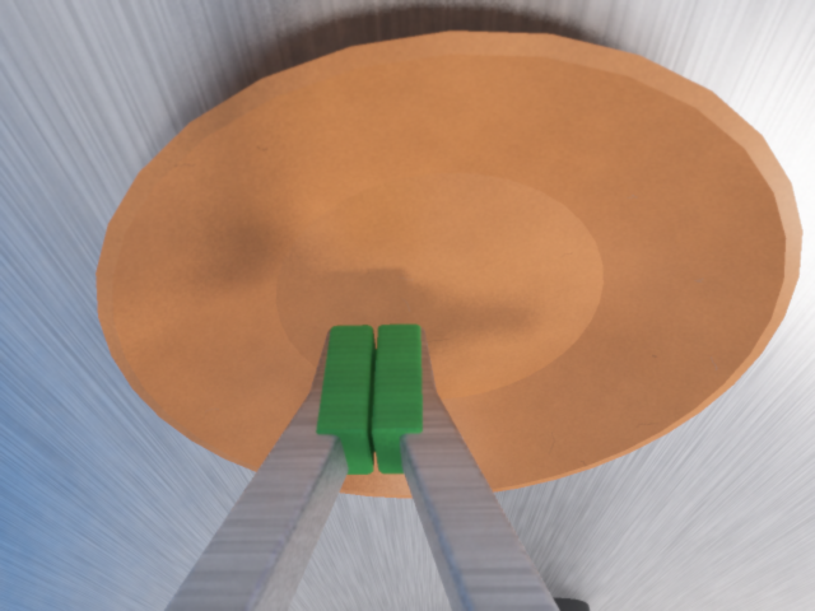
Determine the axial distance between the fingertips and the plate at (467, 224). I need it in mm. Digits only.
22

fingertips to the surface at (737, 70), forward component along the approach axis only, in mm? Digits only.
27

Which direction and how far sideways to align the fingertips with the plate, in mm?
21 right

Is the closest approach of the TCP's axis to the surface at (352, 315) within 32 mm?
yes

